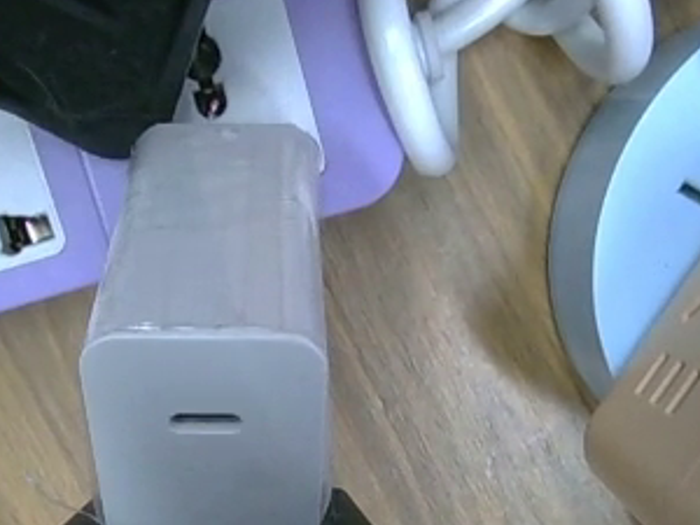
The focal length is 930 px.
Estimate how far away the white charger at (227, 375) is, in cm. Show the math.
Physical size ≈ 2.9 cm
Edges: (82, 375), (327, 375)
Apparent size = 327 − 82 = 245 px
Depth = focal length × physical size / apparent size = 930 × 2.9 / 245 = 11.0 cm
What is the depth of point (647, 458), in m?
0.144
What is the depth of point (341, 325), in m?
0.205
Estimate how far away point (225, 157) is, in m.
0.139
